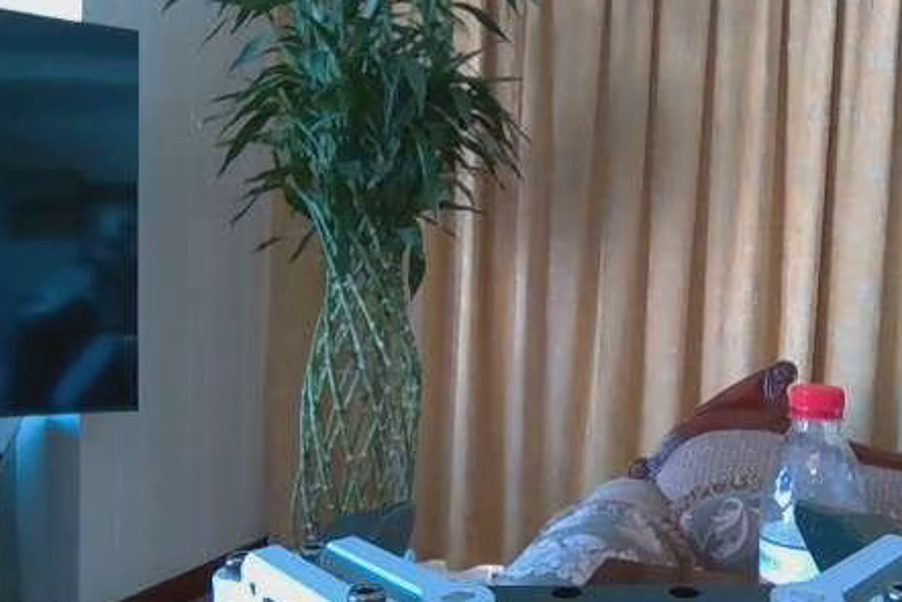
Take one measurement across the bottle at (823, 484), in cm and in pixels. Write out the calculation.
Physical size ≈ 5.6 cm
Edges: (770, 484), (864, 484)
Size in pixels = 864 - 770 = 94 px
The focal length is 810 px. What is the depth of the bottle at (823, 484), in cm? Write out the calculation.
Depth = focal length × physical size / size in pixels = 810 × 5.6 / 94 = 48.3 cm
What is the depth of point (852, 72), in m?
2.285
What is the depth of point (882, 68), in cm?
224.2
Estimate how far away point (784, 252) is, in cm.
237.5
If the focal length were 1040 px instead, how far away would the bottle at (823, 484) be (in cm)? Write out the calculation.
Depth = focal length × physical size / size in pixels = 1040 × 5.6 / 94 = 62.0 cm
